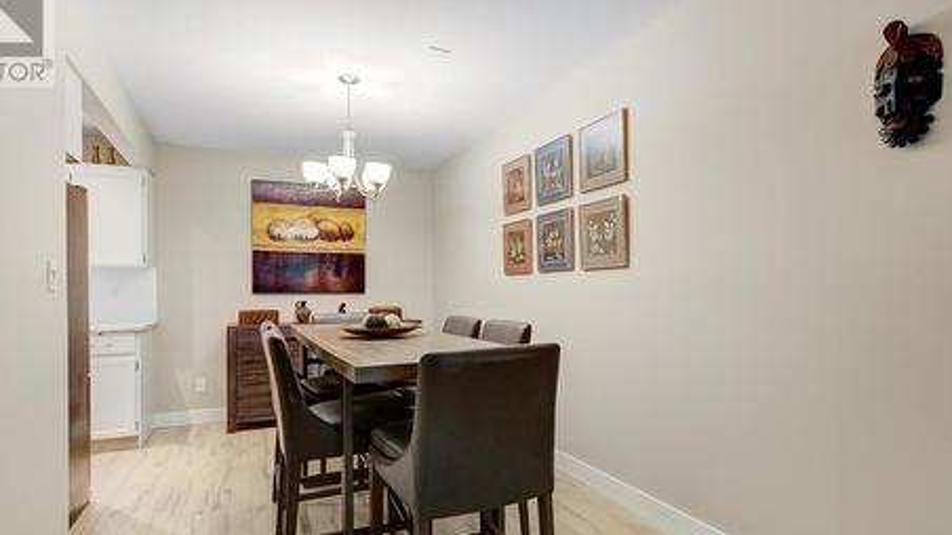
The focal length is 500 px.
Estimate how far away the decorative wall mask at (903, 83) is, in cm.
141.8
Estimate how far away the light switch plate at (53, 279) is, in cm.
183.2
